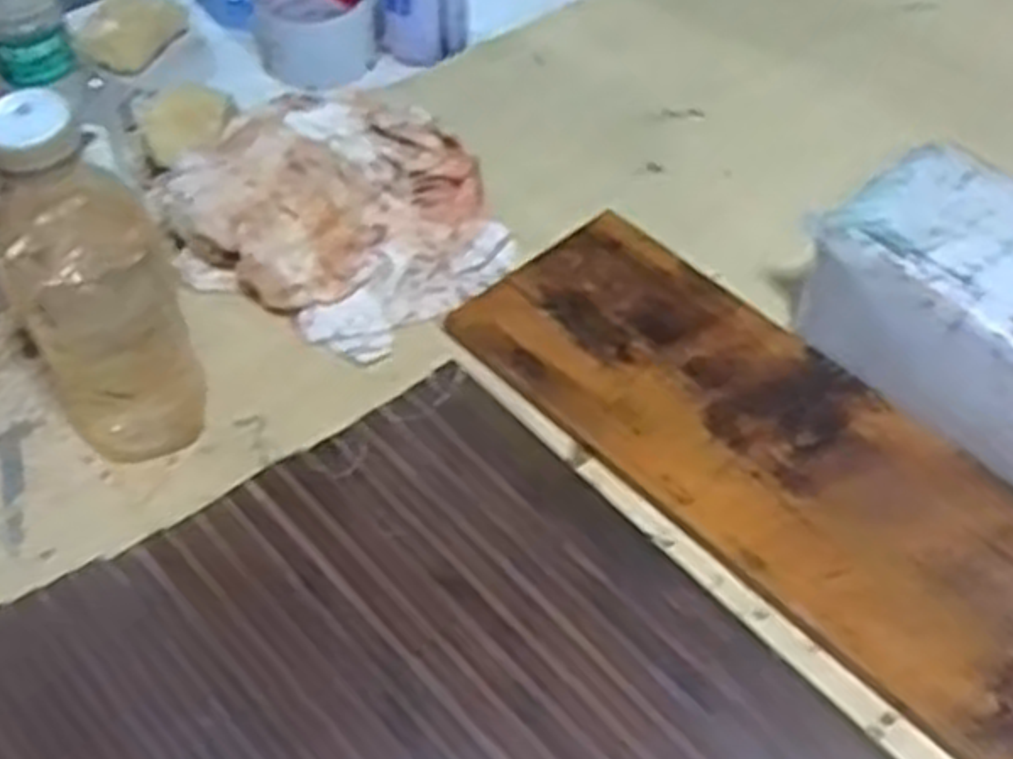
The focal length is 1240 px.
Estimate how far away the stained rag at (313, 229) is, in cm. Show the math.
Edges: (191, 284), (430, 117)
True span ≈ 17.0 cm
Span in the image = √((430 − 191)² + (284 − 117)²) = 292 px
Depth = focal length × true span / span in the image = 1240 × 17.0 / 292 = 72.2 cm
